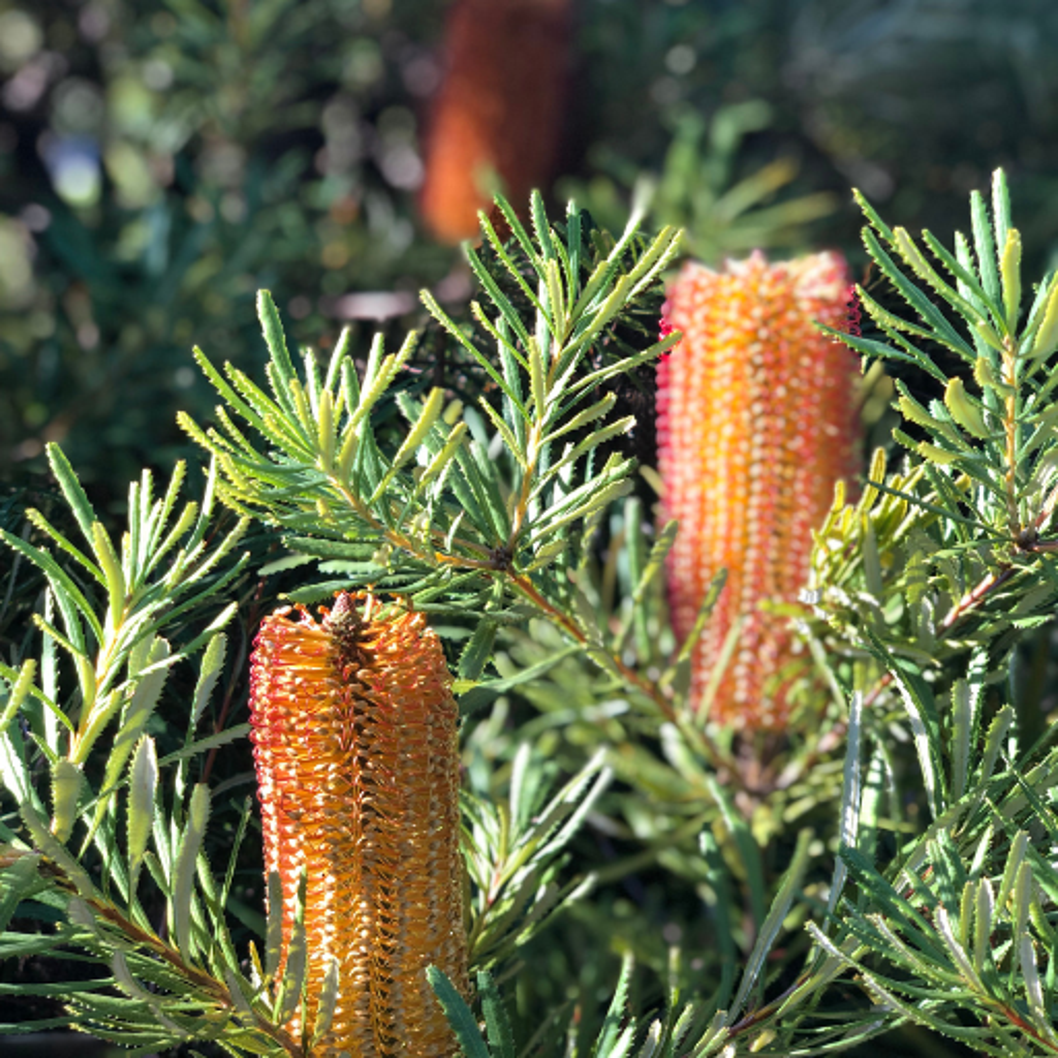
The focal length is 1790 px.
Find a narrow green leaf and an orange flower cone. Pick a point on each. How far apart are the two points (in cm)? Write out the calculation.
Narrow green leaf: at (189, 866), depth ~ 42.8 cm
Orange flower cone: at (753, 457), depth ~ 60.9 cm
Gap across the image ~ 18.9 cm
Depth gap = 60.9 - 42.8 = 18.1 cm
Distance = sqrt(gap across the image**2 + depth gap**2) = sqrt(18.9**2 + 18.1**2) = 26.2 cm
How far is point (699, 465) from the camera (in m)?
0.615
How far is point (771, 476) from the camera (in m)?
0.612
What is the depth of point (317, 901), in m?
0.477
